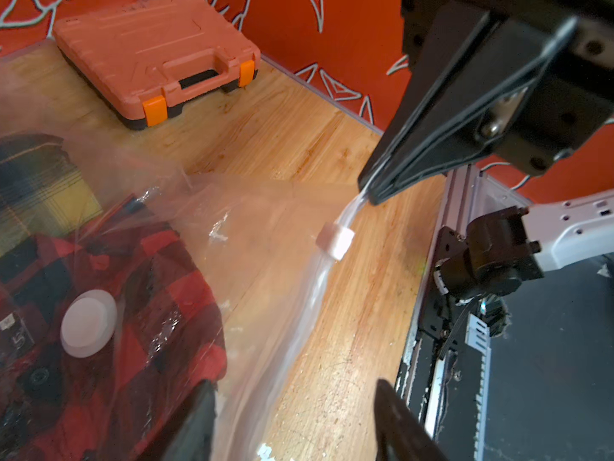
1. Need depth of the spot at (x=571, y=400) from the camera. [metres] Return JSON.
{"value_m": 0.451}
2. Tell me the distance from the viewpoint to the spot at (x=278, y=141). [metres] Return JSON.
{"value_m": 0.509}
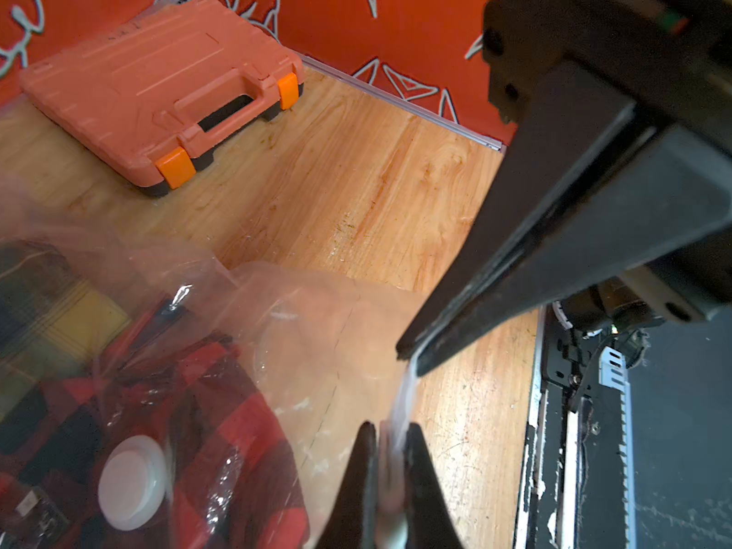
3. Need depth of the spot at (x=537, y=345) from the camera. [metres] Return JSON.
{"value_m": 0.373}
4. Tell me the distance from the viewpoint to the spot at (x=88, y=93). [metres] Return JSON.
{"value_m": 0.364}
